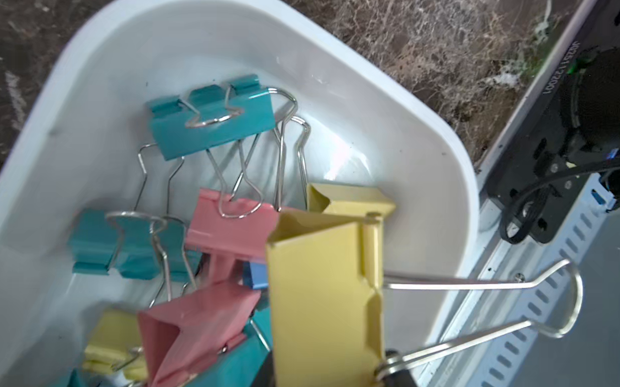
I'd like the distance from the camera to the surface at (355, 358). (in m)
0.079

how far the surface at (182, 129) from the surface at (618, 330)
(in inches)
15.2

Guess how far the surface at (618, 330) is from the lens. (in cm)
29.0

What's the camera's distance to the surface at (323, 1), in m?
0.175

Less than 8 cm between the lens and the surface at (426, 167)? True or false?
false

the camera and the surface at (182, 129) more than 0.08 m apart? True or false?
true

